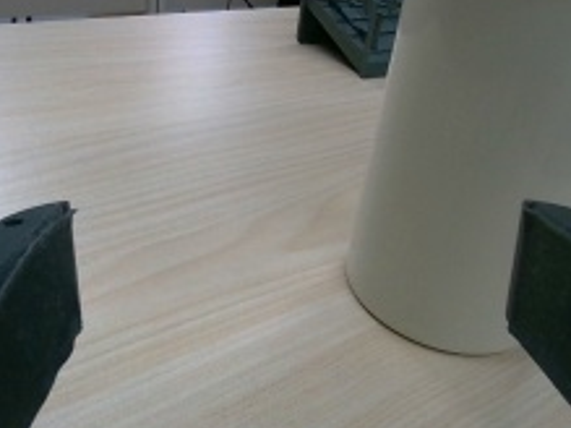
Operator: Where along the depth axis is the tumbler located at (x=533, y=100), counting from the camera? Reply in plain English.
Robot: Judging by eye, the tumbler located at (x=533, y=100) is 15.6 centimeters from the camera.
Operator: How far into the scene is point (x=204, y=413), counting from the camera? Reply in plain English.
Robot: Point (x=204, y=413) has a depth from the camera of 16.9 centimeters.
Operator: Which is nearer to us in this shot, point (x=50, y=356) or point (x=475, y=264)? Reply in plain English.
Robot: Depth-wise, of point (x=50, y=356) and point (x=475, y=264), the nearer is point (x=50, y=356).
